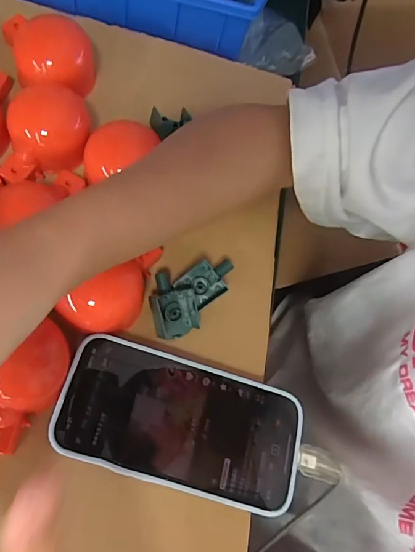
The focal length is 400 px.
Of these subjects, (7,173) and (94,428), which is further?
(7,173)

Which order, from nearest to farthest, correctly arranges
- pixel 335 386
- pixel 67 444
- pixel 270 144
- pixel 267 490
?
1. pixel 67 444
2. pixel 267 490
3. pixel 270 144
4. pixel 335 386

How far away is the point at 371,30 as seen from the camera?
66.7 cm

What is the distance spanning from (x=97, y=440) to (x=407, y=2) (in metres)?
0.731

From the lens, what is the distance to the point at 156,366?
0.253m

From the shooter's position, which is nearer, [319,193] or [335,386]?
[319,193]

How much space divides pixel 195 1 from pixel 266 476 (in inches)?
14.66

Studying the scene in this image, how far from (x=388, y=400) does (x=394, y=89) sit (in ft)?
0.589

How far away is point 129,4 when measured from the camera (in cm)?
36.3

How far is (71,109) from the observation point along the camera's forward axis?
292mm

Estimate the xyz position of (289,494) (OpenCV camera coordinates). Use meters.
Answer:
(0.047, 0.133, 0.247)

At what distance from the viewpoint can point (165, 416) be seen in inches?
9.52

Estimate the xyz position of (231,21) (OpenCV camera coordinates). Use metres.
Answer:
(0.017, -0.222, 0.371)

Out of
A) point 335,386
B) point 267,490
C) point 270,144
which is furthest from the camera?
point 335,386

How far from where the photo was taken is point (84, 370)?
24.0cm

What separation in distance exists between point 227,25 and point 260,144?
6.94 inches

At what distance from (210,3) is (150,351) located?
29.8 centimetres

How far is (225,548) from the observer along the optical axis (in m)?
0.222

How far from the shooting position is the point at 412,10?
65.7 centimetres

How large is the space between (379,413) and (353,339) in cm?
6.9

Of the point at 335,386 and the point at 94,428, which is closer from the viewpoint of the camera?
the point at 94,428

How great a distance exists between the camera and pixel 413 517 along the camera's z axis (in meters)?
0.211

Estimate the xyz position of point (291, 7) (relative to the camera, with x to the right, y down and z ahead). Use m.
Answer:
(0.099, -0.336, 0.541)
